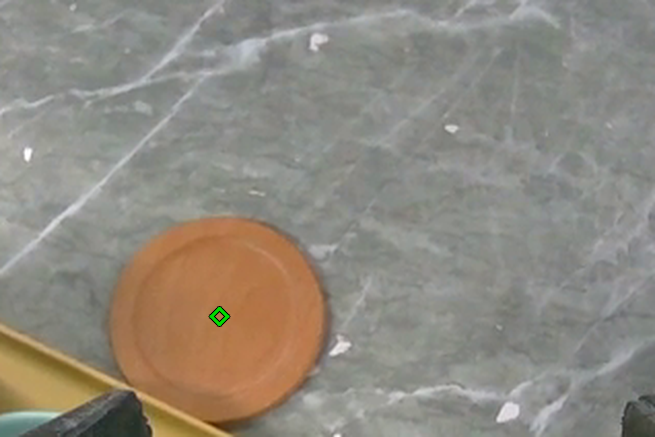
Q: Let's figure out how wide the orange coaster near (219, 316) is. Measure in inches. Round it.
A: It measures about 4 in.
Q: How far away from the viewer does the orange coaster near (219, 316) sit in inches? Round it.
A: 14 in or so.
